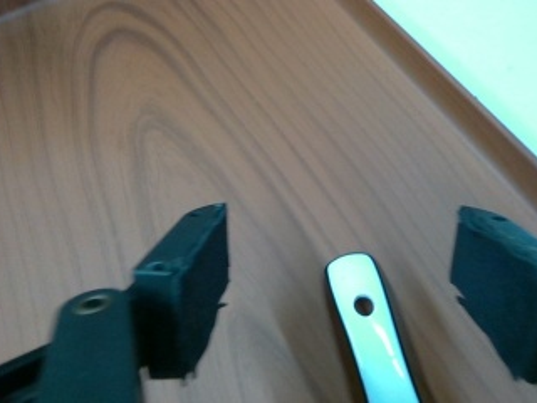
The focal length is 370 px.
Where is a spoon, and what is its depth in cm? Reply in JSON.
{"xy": [370, 323], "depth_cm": 11.0}
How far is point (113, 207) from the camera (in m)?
0.151
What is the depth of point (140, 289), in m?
0.065
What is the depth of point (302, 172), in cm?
14.7
